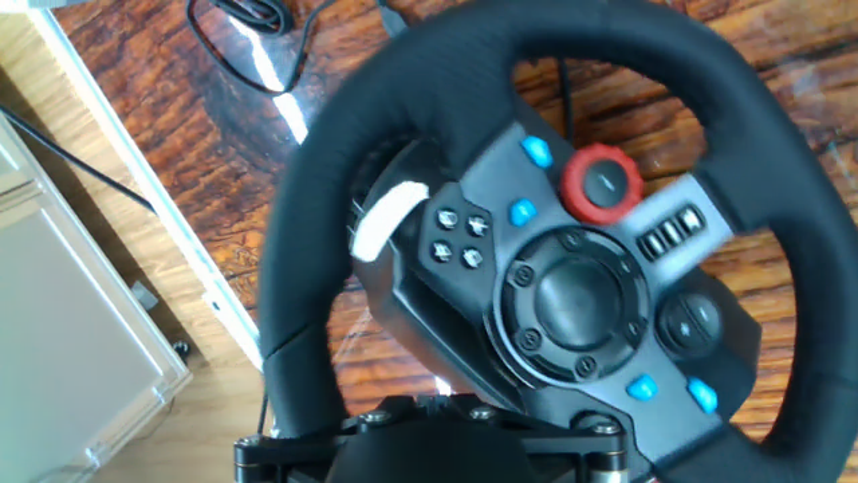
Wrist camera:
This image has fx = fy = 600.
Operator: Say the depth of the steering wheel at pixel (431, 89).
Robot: 25.3 centimetres.
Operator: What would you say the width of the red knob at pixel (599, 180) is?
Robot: 3.2 centimetres.
